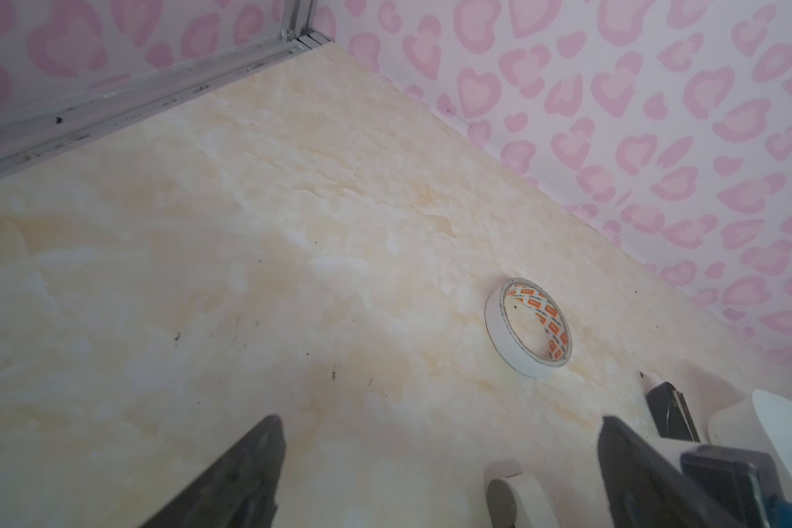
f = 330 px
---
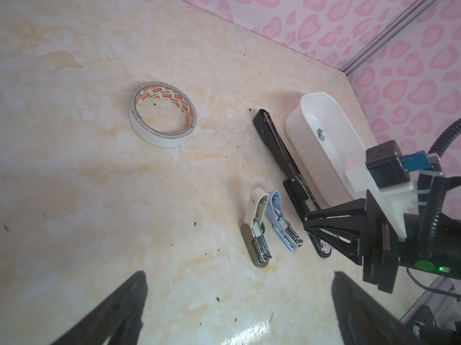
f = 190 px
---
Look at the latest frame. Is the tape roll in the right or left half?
left
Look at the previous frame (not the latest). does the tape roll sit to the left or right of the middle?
right
